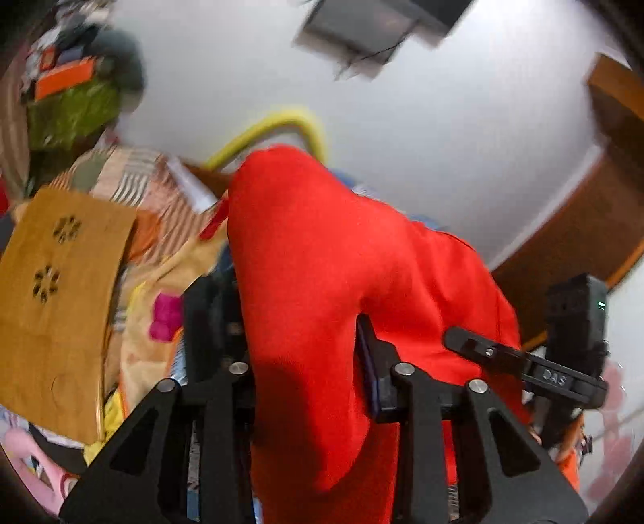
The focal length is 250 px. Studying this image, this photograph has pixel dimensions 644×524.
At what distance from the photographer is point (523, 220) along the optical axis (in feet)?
5.246

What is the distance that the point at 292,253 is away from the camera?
0.089 metres

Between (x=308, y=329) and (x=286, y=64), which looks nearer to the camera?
(x=308, y=329)

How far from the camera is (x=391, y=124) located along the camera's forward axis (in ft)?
3.529

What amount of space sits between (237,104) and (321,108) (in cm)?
39.8

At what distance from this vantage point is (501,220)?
5.231ft

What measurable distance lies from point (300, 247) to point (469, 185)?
166.3cm

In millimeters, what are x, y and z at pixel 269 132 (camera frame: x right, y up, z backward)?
(-255, 615, -1066)

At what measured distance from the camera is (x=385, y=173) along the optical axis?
1302mm

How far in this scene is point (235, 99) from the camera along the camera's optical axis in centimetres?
92.5

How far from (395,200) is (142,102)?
5.102 feet

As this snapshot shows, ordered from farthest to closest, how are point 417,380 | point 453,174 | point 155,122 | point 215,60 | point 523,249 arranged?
point 523,249 > point 453,174 > point 155,122 > point 215,60 > point 417,380

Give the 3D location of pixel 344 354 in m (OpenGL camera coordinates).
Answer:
(0.008, -0.033, -0.084)

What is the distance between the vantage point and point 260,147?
1120mm

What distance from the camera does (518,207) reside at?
4.882ft

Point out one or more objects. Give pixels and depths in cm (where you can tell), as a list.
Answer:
- brown cardboard box (60, 302)
- large red garment (322, 262): 9.1 cm

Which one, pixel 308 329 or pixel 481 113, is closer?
pixel 308 329
